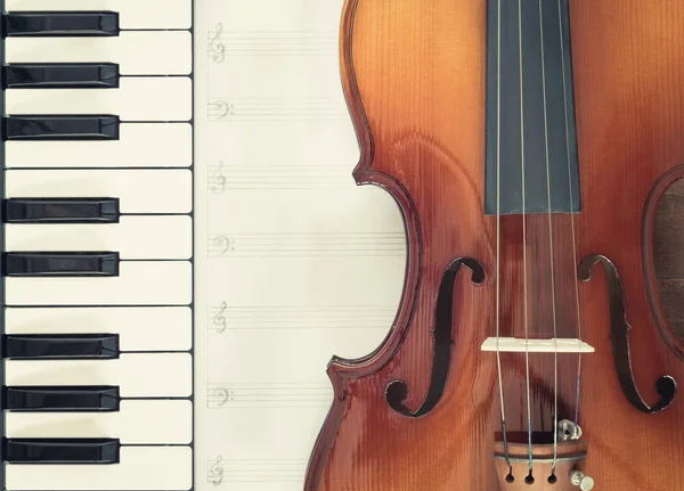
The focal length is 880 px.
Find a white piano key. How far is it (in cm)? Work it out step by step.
Location: (110, 150)
Endpoints: (5, 157), (192, 144)
Span in the image = sqrt((192 - 5)**2 + (157 - 144)**2) = 187 px
Actual span ~ 9.2 cm
Distance from the camera = focal length * actual span / span in the image = 880 * 9.2 / 187 = 43.3 cm
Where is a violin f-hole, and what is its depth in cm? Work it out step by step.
Location: (439, 342)
Endpoints: (409, 416), (469, 258)
Span in the image = sqrt((469 - 409)**2 + (416 - 258)**2) = 169 px
Actual span ~ 6.9 cm
Distance from the camera = focal length * actual span / span in the image = 880 * 6.9 / 169 = 35.9 cm
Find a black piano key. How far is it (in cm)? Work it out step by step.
Location: (62, 75)
Endpoints: (5, 76), (117, 75)
Span in the image = sqrt((117 - 5)**2 + (76 - 75)**2) = 112 px
Actual span ~ 5.5 cm
Distance from the camera = focal length * actual span / span in the image = 880 * 5.5 / 112 = 43.2 cm
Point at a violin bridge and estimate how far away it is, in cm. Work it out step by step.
Location: (536, 345)
Endpoints: (482, 344), (593, 346)
Span in the image = sqrt((593 - 482)**2 + (346 - 344)**2) = 111 px
Actual span ~ 4.4 cm
Distance from the camera = focal length * actual span / span in the image = 880 * 4.4 / 111 = 34.9 cm
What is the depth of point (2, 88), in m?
0.431
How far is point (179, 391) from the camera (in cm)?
43.6
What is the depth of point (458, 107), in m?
0.362
